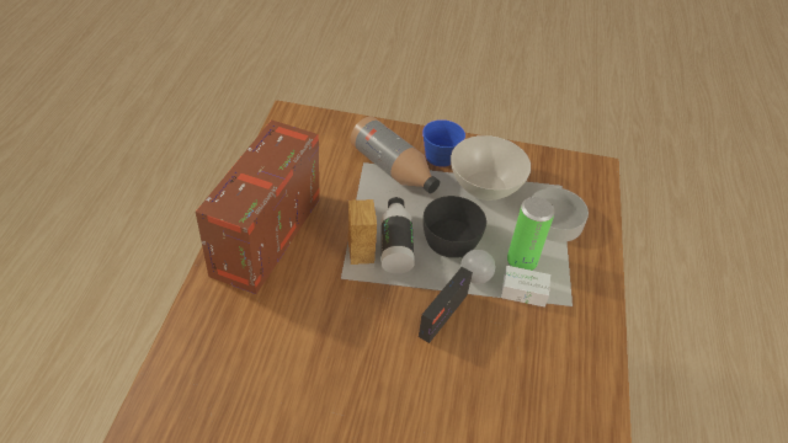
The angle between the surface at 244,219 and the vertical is 89 degrees.
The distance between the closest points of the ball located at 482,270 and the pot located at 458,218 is 1.1 cm.
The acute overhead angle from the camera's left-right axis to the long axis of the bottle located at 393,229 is 89 degrees.
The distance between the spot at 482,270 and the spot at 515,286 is 5.9 cm.
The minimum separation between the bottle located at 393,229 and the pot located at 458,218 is 1.8 cm.
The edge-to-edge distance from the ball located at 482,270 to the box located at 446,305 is 1.2 cm.
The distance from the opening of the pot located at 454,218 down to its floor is 4.9 cm.
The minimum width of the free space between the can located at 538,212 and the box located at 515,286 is 1.7 cm.
